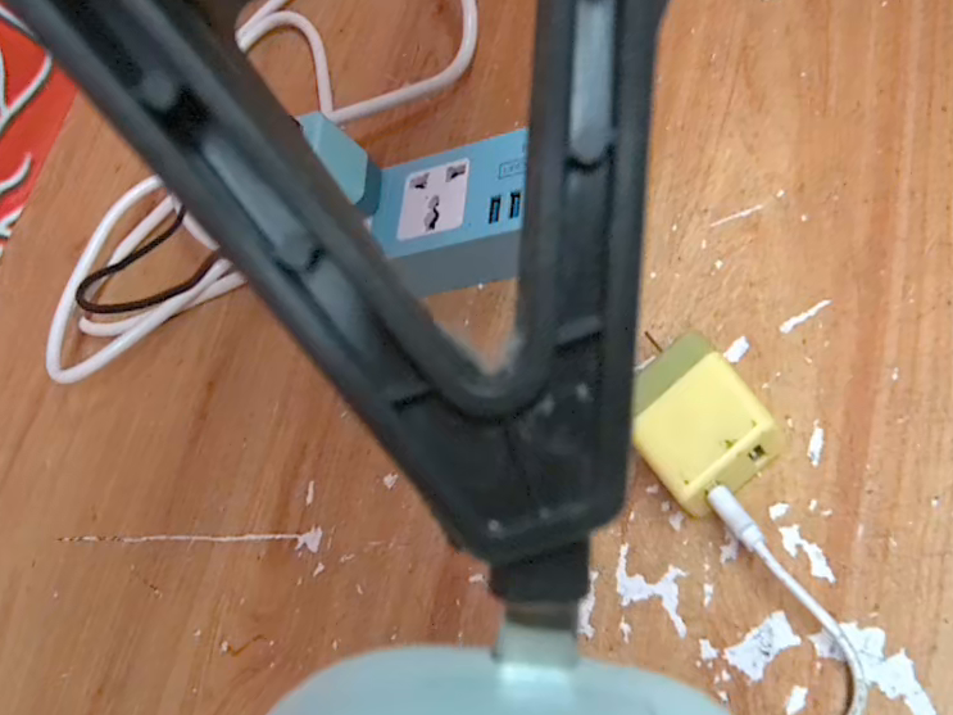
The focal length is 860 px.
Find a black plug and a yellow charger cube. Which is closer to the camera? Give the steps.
Black plug: pixel (541, 587), depth: about 8.1 cm
Yellow charger cube: pixel (704, 424), depth: about 28.2 cm
Depths: 8.1 < 28.2
Answer: black plug
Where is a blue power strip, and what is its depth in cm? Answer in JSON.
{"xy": [448, 212], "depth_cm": 37.0}
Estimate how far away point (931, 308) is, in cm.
28.8
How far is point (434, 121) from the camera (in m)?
0.444
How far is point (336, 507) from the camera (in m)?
0.376
